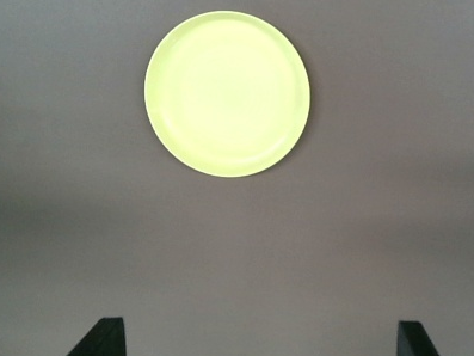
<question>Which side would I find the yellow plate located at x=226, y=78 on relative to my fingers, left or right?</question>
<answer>left</answer>
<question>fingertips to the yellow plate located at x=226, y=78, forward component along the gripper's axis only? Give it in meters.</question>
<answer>0.379 m</answer>
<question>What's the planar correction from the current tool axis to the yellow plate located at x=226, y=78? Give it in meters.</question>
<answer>0.066 m left / 0.115 m up</answer>
